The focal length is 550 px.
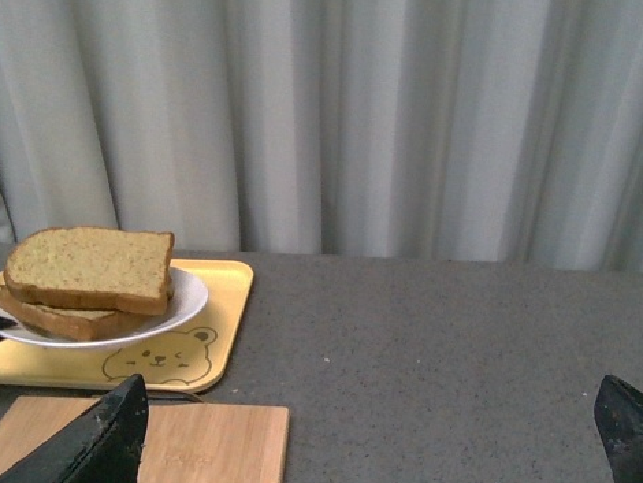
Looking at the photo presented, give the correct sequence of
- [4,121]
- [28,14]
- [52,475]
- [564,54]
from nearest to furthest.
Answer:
[52,475], [28,14], [564,54], [4,121]

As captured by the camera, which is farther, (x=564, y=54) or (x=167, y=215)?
(x=167, y=215)

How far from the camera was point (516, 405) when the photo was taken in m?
0.48

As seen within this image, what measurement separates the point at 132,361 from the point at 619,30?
618 mm

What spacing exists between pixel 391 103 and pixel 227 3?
21.5 centimetres

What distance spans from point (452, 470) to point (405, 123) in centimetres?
39.4

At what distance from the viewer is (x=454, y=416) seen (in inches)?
18.61

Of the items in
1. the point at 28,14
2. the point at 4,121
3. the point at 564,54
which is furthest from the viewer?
the point at 4,121

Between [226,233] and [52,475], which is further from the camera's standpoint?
[226,233]

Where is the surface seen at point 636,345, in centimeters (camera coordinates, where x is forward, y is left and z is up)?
(56.5, -32.9, -10.9)

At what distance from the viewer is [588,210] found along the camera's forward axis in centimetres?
68.5

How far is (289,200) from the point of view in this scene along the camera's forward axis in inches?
27.61

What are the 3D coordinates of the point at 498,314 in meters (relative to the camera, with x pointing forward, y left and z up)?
(0.616, -0.200, -0.083)

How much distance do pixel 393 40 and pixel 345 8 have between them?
6.6cm

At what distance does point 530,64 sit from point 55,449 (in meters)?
0.64

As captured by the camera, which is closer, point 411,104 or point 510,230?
point 411,104

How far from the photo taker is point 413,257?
76.0cm

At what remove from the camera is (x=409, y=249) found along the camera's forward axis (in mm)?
754

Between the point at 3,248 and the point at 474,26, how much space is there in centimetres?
66.8

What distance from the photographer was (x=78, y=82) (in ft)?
2.11

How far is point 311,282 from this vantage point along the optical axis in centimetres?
67.8

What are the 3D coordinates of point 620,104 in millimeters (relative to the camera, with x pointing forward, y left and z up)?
(619, -336, 153)

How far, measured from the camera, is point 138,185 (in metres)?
0.71
